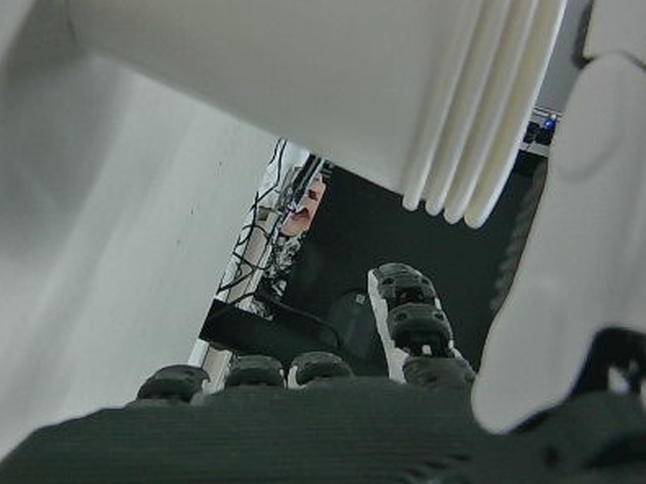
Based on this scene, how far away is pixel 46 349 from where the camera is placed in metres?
0.237

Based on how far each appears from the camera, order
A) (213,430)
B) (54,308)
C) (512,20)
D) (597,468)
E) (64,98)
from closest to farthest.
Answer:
(597,468) → (213,430) → (512,20) → (64,98) → (54,308)

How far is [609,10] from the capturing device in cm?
8.9

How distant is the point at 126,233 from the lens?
269 millimetres

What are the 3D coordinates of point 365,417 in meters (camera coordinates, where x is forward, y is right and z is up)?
(0.093, 0.005, -0.021)

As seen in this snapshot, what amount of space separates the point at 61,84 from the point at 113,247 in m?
0.093

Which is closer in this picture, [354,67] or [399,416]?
[399,416]

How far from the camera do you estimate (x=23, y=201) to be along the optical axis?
0.602 ft

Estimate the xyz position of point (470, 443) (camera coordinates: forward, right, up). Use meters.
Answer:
(0.085, 0.016, -0.022)

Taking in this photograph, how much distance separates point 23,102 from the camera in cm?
16.5

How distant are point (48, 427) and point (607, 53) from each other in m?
0.078

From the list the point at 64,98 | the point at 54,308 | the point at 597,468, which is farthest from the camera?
the point at 54,308

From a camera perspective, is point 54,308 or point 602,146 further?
point 54,308

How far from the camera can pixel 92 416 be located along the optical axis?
93 mm

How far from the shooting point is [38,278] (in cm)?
21.0

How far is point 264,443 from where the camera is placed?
0.087 metres

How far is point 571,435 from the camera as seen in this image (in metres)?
0.073

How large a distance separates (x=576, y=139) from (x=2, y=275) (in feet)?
0.497

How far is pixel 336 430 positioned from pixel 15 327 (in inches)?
5.77

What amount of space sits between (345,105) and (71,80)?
0.251ft

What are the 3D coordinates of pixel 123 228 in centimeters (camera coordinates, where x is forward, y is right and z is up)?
(26.3, -7.0, 0.5)

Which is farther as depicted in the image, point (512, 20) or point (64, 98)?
point (64, 98)
